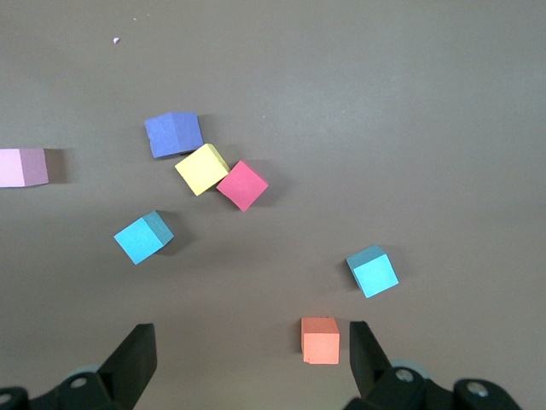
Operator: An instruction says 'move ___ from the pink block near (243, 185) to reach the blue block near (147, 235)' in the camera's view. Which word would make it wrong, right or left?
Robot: right
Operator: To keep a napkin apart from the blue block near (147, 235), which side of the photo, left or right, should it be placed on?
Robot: right
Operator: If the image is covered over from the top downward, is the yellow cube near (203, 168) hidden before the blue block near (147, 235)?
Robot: yes
